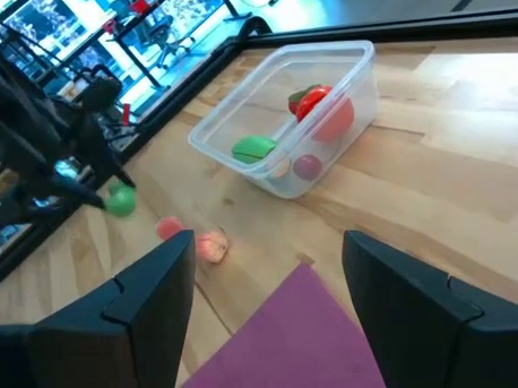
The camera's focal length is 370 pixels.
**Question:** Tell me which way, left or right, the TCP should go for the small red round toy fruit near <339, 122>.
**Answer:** right

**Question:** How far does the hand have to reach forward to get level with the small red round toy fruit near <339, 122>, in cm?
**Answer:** Around 22.0 cm to go.

